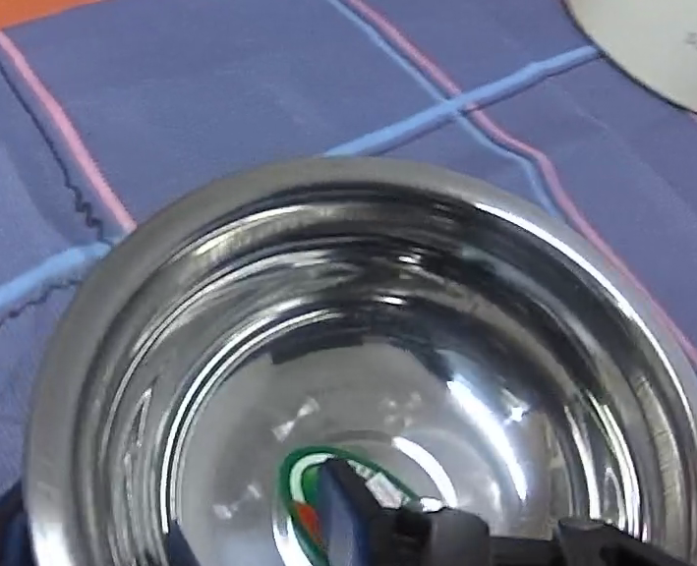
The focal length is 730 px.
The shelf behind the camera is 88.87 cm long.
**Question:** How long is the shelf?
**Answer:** 88.87 cm

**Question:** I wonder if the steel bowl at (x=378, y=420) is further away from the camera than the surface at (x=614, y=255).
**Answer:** No.

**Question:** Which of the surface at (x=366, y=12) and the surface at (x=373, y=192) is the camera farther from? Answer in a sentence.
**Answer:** The surface at (x=366, y=12) is further away.

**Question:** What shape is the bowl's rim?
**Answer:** The bowl's rim is round.

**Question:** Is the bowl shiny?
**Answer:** Yes, the bowl is shiny.

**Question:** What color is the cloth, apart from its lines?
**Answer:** The cloth is a purplish blue.

